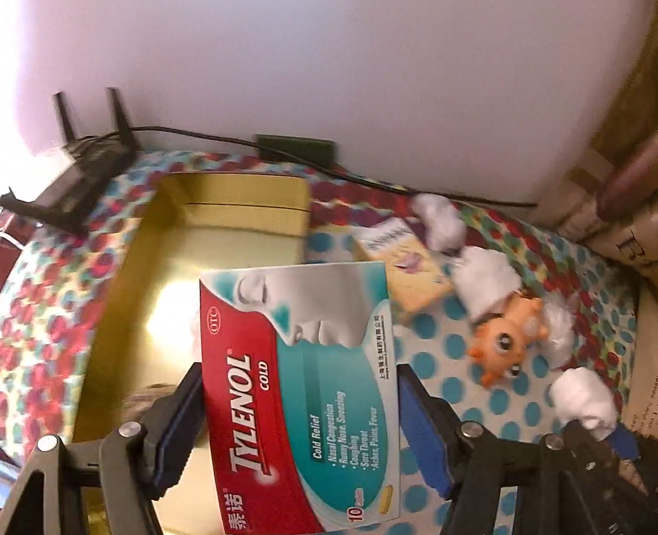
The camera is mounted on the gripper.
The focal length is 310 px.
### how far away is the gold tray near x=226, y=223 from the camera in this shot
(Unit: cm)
30.1 cm

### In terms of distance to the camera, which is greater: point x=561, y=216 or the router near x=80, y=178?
point x=561, y=216

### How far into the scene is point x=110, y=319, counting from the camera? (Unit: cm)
20.8 cm

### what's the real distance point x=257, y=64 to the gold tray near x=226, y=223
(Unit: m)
0.180 m

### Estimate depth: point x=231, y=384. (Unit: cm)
9.4 cm

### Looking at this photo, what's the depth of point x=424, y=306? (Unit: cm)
26.1 cm

